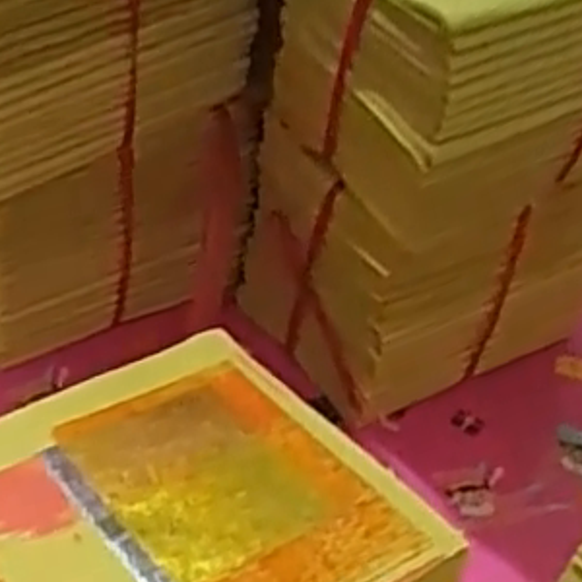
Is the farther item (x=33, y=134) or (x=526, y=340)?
(x=526, y=340)

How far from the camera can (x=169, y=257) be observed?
656 mm

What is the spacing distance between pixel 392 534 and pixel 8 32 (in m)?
0.255

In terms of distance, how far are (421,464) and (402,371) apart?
5.0 cm

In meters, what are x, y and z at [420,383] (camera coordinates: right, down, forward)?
(0.068, 0.049, 0.642)

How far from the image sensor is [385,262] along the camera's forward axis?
0.565 metres

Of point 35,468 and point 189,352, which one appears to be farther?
point 189,352

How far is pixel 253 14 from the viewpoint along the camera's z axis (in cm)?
57.0

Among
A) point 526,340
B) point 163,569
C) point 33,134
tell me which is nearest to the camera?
point 163,569

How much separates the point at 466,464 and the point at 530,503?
0.125 ft

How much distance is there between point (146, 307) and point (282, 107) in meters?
0.149

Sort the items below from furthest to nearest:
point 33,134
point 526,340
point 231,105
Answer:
point 526,340 > point 231,105 > point 33,134

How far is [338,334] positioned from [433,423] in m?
0.090

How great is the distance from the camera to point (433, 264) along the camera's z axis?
0.569 meters

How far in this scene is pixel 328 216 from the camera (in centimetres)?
59.5

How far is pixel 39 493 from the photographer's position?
45.8 centimetres

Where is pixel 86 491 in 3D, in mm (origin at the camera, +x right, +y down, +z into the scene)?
(-80, 79, 463)

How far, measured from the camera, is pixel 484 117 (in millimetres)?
498

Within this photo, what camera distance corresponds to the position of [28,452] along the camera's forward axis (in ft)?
1.549

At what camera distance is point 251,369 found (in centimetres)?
52.9

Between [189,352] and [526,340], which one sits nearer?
[189,352]

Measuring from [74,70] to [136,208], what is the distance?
122 mm

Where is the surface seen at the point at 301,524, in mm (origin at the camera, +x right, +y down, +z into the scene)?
(4, 91, 466)
